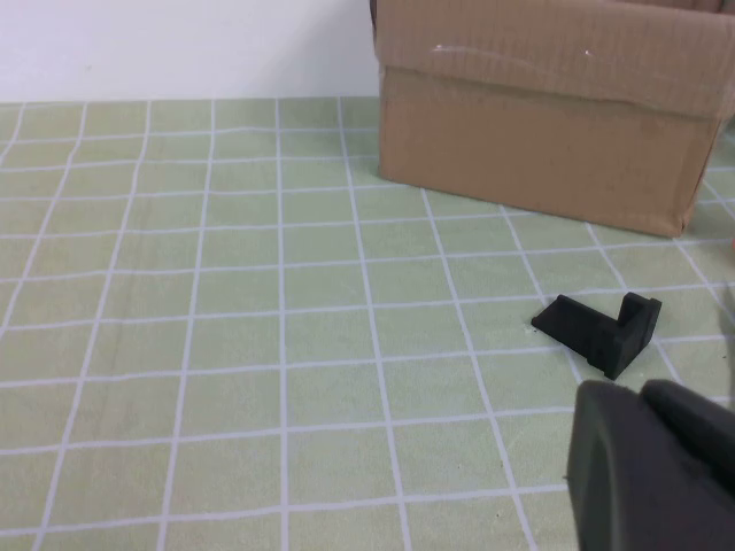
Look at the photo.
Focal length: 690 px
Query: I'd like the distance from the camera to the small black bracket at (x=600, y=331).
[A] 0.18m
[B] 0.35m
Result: B
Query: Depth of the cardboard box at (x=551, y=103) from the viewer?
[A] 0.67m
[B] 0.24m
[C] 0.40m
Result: C
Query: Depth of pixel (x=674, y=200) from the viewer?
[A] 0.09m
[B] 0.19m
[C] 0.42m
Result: C
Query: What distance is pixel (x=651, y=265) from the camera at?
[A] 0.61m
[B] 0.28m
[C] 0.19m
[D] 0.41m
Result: D
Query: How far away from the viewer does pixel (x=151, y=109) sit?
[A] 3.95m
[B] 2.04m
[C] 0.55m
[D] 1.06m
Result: C
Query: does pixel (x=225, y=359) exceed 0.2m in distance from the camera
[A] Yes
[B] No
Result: A
